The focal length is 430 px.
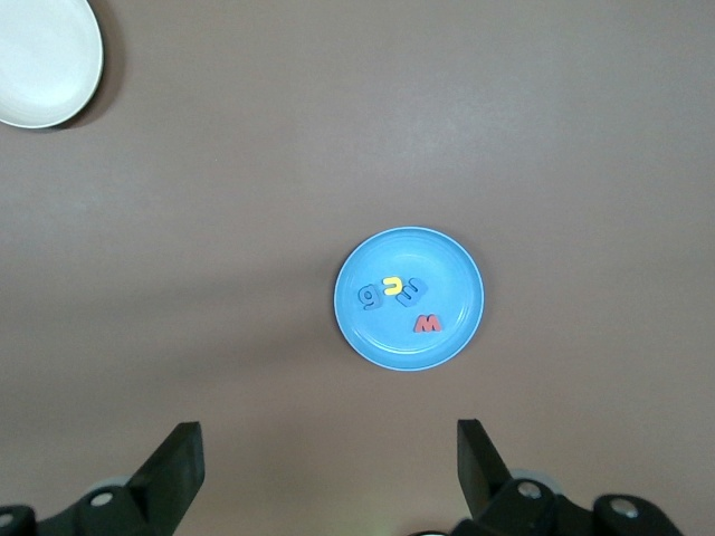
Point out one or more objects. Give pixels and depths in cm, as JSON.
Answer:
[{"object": "blue plate", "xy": [453, 277], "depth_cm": 58.5}]

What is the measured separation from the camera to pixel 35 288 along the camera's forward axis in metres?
0.605

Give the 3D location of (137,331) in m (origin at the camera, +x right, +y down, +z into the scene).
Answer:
(-0.317, 0.088, 0.613)

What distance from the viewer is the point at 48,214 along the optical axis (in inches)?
23.11

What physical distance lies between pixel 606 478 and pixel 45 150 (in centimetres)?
92.0

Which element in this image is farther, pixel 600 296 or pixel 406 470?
pixel 406 470

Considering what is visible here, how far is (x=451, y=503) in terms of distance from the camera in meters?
0.652

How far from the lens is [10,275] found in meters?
0.603

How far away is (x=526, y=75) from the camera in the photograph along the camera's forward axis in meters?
0.541

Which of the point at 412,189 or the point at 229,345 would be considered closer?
the point at 412,189

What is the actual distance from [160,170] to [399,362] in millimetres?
412

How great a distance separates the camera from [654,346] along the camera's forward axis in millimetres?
599

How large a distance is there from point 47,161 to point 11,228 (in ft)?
0.358

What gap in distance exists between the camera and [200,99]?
21.90 inches

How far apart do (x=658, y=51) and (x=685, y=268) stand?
282mm

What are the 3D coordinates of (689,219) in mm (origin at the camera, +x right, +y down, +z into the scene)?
(437, -67, 567)

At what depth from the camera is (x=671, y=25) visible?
0.526 metres
